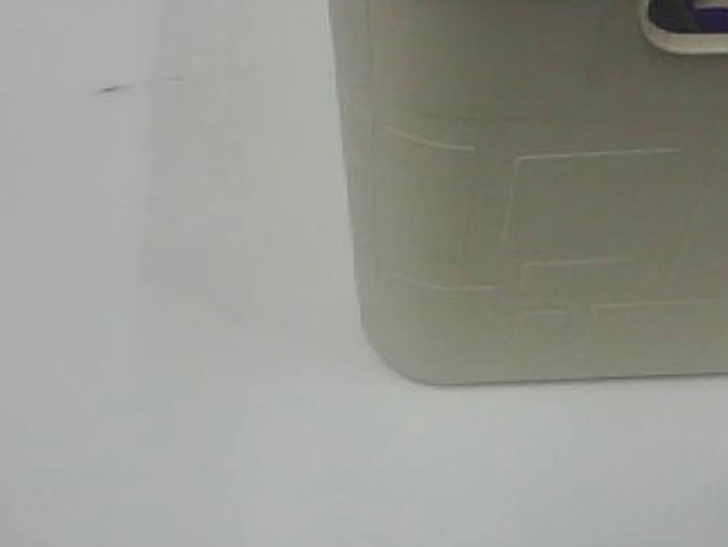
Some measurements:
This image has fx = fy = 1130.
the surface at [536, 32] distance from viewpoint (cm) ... 29.1
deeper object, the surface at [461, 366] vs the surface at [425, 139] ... surface at [461, 366]
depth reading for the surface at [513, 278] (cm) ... 37.5
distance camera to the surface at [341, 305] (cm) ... 46.2
